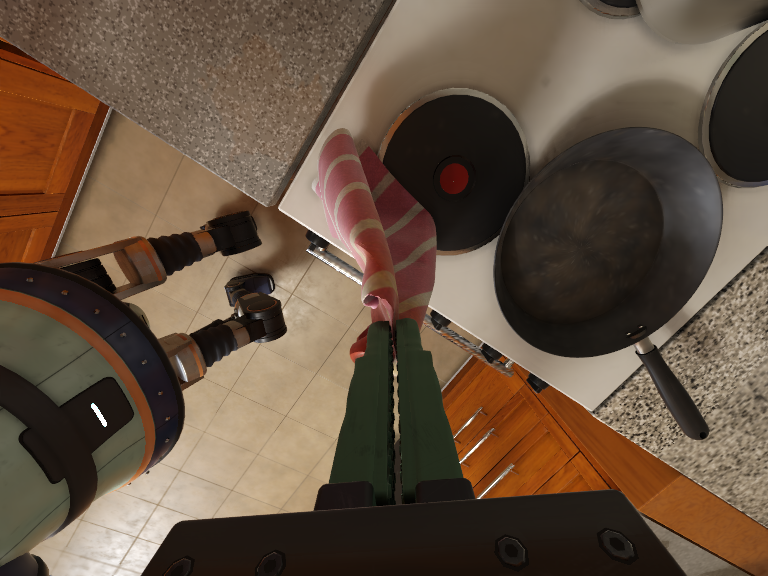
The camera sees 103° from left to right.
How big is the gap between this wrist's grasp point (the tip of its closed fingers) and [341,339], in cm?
133.1

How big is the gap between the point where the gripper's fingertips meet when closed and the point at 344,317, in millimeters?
1278

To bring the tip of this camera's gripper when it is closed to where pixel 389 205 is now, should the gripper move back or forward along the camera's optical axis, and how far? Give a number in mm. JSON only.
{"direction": "forward", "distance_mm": 210}

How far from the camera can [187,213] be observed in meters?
1.226

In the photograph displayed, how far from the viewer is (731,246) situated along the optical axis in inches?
17.24

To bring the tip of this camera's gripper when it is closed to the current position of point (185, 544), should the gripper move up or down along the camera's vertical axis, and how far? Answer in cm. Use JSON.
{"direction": "down", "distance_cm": 1.9}

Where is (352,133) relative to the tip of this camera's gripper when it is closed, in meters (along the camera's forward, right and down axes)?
(0.189, -0.042, -0.205)

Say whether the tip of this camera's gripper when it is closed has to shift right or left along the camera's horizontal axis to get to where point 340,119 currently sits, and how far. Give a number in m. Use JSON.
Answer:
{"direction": "left", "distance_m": 0.055}

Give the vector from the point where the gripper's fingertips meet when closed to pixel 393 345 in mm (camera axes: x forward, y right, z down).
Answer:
(4, 0, 7)

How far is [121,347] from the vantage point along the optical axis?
1.391 ft

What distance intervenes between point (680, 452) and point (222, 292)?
4.961 feet

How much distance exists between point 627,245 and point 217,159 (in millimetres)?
534

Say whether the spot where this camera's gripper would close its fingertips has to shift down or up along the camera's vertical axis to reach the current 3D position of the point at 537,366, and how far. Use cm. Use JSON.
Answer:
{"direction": "down", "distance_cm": 9.9}

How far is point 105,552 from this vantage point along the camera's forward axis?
5.979 ft

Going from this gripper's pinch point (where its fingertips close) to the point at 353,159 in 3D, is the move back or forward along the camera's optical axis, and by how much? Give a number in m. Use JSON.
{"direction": "forward", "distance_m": 0.096}

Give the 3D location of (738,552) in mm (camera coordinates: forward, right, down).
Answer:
(697, 810, 604)

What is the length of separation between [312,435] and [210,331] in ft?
3.460

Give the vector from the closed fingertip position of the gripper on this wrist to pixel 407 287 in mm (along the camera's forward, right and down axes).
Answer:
(94, 14, -25)

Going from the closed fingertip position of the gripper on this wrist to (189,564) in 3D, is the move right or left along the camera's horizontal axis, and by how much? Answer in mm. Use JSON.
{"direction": "left", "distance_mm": 37}

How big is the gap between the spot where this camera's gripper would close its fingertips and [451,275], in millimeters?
274
